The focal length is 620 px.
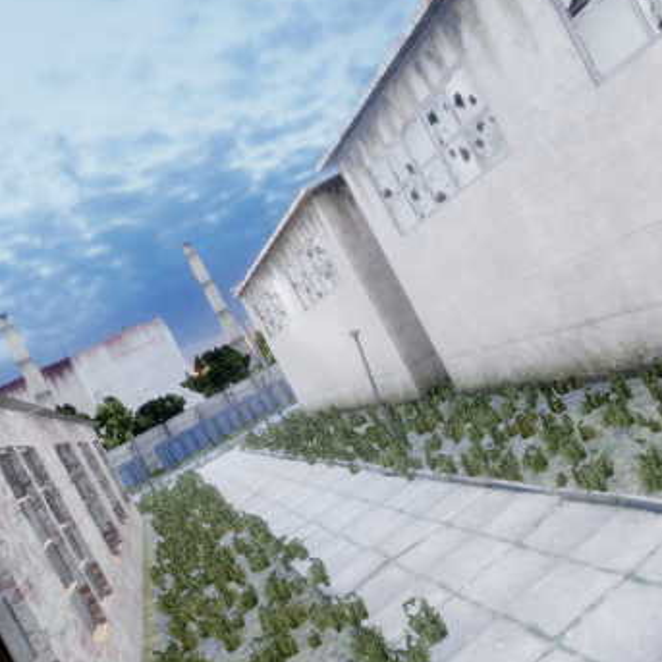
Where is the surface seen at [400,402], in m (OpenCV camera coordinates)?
(2.65, 2.56, 22.37)

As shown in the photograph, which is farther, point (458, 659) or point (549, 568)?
point (549, 568)

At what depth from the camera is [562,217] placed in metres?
11.0

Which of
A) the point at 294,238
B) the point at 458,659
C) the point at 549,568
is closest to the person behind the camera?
the point at 458,659

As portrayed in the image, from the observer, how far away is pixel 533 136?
422 inches

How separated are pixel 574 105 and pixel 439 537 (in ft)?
23.7

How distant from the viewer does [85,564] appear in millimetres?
12281

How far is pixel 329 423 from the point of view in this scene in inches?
1067

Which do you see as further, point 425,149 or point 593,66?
point 425,149

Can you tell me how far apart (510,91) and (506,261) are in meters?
3.73

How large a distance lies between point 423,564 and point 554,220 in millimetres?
6606

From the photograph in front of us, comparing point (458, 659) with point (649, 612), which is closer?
point (649, 612)

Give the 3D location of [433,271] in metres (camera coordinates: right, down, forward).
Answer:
(2.78, -1.60, 16.02)

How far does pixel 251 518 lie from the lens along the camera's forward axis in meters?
16.1

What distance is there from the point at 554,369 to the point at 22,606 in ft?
34.8

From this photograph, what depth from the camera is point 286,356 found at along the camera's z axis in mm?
33573

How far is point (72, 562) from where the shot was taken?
10490 mm

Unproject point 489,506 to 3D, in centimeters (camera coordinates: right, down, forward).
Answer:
(248, 268, 935)

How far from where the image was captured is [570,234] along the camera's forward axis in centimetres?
1103

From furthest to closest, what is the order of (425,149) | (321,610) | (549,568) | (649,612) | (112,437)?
(112,437), (425,149), (321,610), (549,568), (649,612)

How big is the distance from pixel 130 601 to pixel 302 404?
72.3 feet

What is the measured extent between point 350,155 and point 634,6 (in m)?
9.77

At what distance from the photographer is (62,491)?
12876mm
